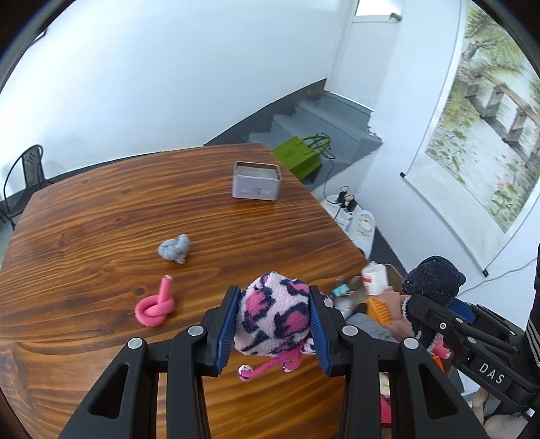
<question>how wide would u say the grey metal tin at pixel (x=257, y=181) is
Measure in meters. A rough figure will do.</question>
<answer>0.11 meters</answer>
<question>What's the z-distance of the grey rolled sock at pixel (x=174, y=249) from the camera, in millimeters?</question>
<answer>314 millimeters</answer>
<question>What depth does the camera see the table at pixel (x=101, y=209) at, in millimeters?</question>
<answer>381 millimeters</answer>
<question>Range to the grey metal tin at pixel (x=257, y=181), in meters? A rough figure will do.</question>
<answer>0.45 meters</answer>
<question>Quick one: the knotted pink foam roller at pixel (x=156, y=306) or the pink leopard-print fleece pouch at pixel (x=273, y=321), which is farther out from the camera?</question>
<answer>The knotted pink foam roller</answer>
